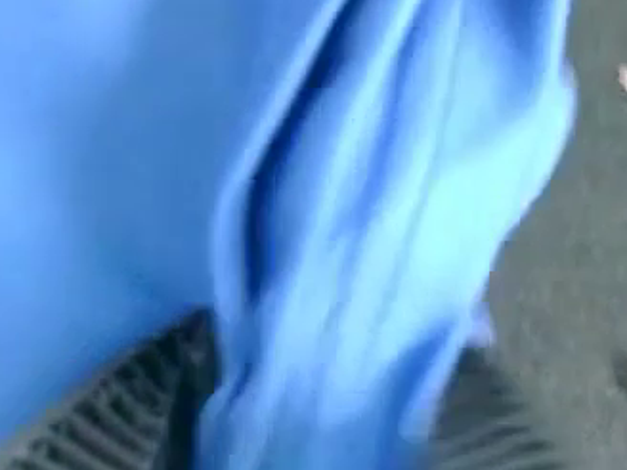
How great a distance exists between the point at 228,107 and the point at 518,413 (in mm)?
61

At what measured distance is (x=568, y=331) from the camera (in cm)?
15.3

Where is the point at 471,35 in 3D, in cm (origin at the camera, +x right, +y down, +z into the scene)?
(2.3, -3.0, 12.7)

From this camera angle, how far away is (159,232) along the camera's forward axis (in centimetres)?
13.4

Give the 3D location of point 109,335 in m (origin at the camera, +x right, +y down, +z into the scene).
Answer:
(-0.032, 0.016, 0.134)

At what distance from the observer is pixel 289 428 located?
12.0 centimetres

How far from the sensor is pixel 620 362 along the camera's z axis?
0.15m

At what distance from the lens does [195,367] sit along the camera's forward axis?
0.416ft

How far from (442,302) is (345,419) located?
0.071ft

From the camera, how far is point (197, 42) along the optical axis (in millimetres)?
133

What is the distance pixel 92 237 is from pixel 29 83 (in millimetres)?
26

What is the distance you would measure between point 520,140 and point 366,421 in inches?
1.86

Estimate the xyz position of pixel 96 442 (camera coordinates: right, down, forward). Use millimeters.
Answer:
(-27, 26, 107)

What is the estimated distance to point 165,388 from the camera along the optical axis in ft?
0.39

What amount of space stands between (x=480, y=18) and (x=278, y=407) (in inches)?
2.51

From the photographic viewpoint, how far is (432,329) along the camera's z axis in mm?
124

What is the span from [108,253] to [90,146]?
17 mm

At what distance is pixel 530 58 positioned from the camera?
0.422 feet
